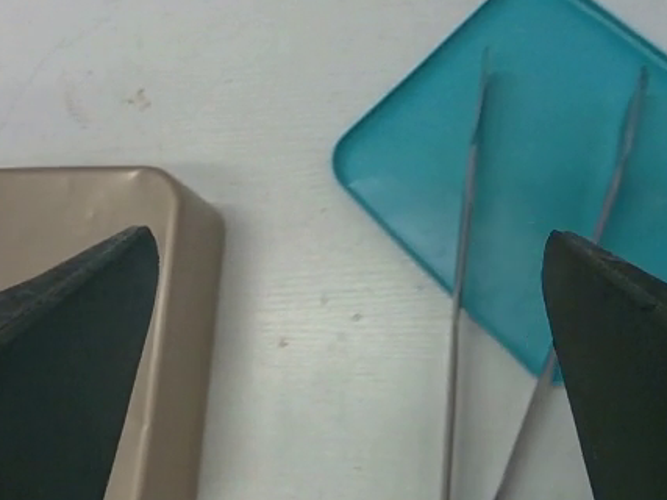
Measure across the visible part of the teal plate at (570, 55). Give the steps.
Physical size ~ 18.5 cm
Edges: (438, 281), (666, 56)
Size in pixels = sqrt((666 - 438)**2 + (281 - 56)**2) = 320 px
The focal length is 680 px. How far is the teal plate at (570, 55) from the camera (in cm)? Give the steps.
Depth = focal length * physical size / size in pixels = 680 * 18.5 / 320 = 39.3 cm
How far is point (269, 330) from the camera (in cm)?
37.7
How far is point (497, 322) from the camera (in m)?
0.356
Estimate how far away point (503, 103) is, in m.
0.398
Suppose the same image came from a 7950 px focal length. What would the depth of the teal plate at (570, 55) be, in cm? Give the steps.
Depth = focal length * physical size / size in pixels = 7950 * 18.5 / 320 = 459.6 cm
